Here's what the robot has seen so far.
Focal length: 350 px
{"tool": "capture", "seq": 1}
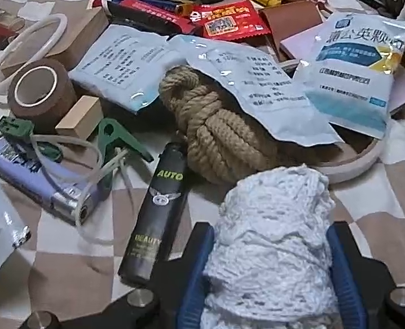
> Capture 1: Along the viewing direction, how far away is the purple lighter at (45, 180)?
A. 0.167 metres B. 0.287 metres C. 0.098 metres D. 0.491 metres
A
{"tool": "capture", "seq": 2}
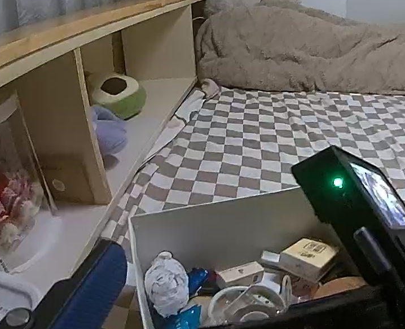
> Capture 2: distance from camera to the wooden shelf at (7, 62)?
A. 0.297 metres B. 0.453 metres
A
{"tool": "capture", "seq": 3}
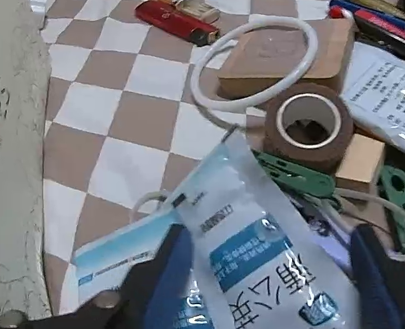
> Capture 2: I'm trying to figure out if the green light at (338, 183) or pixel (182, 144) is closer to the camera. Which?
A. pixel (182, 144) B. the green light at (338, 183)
B
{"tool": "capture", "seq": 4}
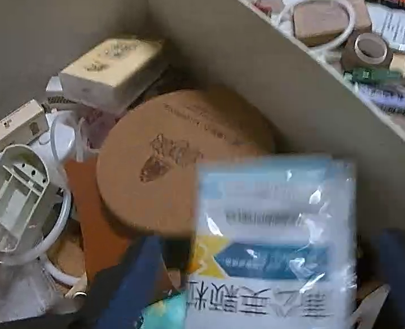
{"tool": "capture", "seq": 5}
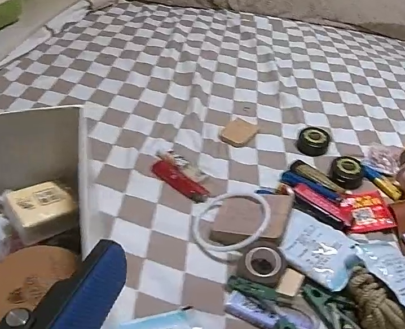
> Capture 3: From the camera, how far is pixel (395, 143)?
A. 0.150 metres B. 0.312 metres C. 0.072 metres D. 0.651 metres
A
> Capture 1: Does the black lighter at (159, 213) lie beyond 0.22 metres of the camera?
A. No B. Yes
A
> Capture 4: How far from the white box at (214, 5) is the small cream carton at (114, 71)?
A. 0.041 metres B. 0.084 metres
B
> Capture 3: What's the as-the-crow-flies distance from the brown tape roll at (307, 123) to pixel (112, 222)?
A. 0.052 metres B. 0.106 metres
B
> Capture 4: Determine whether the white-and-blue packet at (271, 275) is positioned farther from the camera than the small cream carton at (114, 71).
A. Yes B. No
B
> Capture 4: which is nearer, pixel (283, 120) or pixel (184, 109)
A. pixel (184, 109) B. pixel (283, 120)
B
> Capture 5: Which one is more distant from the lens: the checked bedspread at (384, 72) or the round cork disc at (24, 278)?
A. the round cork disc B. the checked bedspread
B
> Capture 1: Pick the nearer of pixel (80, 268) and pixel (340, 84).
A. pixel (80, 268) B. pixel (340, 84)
A
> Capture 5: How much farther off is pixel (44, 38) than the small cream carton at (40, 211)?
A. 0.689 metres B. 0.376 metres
B
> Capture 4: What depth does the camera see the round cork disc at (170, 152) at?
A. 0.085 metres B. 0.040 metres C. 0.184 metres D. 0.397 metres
C
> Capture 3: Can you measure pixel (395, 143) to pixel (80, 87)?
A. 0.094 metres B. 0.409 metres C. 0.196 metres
C
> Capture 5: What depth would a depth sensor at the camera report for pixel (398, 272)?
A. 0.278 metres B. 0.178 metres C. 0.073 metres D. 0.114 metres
A
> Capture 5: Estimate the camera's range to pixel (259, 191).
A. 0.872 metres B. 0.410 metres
B
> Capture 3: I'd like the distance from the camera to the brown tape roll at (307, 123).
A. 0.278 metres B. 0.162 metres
B
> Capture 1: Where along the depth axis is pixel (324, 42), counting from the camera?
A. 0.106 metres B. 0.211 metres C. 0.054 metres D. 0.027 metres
B
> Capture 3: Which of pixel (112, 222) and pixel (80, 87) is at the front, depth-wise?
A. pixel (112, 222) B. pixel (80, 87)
A
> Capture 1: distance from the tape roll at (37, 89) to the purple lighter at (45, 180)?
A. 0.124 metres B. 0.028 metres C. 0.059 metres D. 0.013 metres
C
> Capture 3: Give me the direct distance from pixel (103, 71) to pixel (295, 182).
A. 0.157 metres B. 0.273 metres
A
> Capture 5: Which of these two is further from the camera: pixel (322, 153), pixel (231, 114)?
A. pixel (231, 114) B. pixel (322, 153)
A
